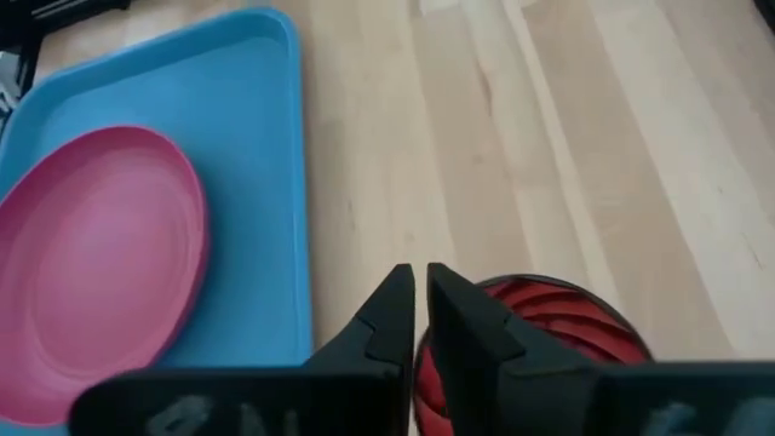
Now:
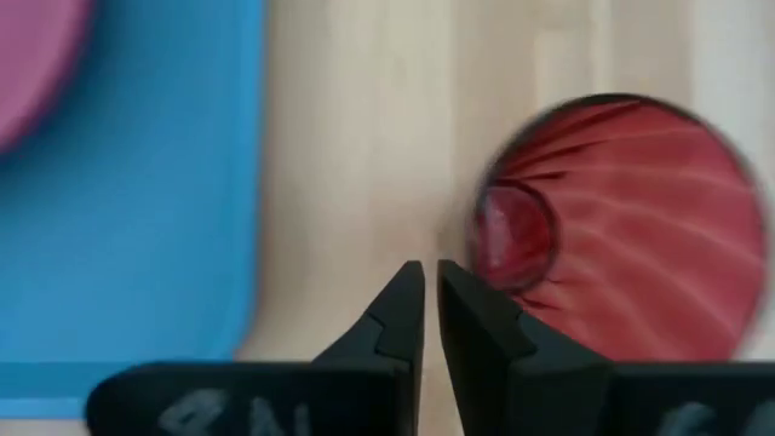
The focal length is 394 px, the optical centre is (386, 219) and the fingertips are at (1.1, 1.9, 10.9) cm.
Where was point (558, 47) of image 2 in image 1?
[536, 199]
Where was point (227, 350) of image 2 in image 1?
out of view
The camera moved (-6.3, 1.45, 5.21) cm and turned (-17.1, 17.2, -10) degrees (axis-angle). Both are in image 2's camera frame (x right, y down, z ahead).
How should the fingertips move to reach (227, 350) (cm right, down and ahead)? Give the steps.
Match in image 1: out of view, so can't triangulate
Estimated depth ≈ 20.0 cm
Right of the camera = (x - centre x) × depth / focal length = (227 - 386) × 20.0 / 394 = -8.1 cm
Down from the camera = (y - centre y) × depth / focal length = (350 - 219) × 20.0 / 394 = 6.6 cm
Offset = (right, down, depth) - fingertips = (-8.1, 6.6, 20.0) - (1.1, 1.9, 10.9) = (-9.2, 4.7, 9.1) cm
If I closed now, would that point be between the fingertips? no
